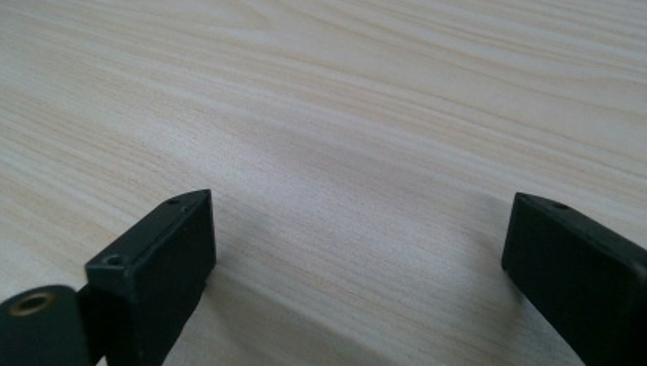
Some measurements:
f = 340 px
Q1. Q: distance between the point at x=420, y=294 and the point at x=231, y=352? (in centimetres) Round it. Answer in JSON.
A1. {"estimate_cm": 6}

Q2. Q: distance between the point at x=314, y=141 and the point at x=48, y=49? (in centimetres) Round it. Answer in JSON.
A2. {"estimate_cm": 12}

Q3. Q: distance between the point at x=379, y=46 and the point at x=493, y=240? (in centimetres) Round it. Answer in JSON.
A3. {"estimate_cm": 9}

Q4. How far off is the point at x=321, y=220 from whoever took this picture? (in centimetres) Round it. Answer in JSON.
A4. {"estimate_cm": 11}

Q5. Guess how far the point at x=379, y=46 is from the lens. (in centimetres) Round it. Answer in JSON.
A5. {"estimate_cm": 14}

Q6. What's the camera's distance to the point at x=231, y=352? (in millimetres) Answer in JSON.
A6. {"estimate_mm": 92}

